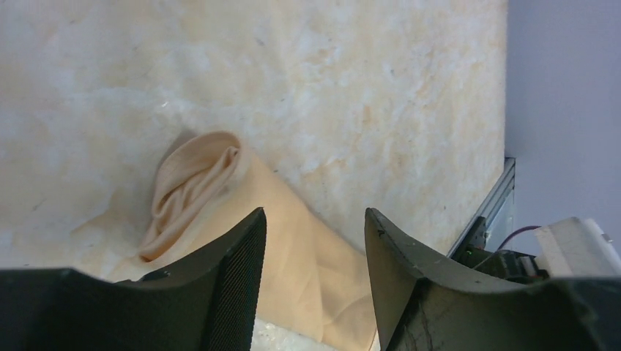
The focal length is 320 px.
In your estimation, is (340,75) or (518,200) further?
(518,200)

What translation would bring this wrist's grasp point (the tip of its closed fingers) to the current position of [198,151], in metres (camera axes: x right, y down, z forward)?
(-0.064, -0.033, 0.024)

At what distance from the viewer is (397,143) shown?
1.100 feet

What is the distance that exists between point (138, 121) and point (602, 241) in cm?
24.7

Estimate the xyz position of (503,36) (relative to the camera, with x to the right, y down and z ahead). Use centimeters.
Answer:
(32.0, -23.8, 53.3)

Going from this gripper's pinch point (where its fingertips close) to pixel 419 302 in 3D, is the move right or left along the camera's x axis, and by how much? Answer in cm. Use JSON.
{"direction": "right", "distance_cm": 2.3}

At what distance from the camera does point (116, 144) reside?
0.151 m

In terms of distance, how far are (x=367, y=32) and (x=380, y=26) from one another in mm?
21

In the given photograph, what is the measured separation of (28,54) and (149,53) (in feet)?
0.150

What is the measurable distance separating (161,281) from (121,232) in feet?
0.368

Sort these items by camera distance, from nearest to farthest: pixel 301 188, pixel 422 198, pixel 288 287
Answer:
pixel 288 287 → pixel 301 188 → pixel 422 198

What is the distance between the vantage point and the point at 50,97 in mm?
131

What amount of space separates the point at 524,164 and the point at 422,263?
29.45 inches

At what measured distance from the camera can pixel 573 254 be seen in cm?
16.5

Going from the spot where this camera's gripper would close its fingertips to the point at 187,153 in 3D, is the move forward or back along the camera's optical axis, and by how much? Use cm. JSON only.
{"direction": "forward", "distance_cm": 2.2}

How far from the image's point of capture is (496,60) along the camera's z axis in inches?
20.56

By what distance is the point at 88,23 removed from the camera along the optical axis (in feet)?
0.446

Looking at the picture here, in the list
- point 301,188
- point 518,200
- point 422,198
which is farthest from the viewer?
point 518,200

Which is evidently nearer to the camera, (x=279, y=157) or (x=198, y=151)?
(x=198, y=151)

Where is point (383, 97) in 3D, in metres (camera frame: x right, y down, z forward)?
(0.065, -0.075, 0.305)

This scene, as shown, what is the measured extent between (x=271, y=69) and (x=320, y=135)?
0.066 meters

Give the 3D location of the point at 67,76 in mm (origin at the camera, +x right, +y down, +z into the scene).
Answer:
(-106, -42, 134)

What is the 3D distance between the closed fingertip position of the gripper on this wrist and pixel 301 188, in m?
0.096

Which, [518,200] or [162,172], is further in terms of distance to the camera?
[518,200]

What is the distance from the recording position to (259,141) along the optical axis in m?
0.210

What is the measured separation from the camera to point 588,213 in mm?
655

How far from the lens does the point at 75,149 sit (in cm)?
13.9
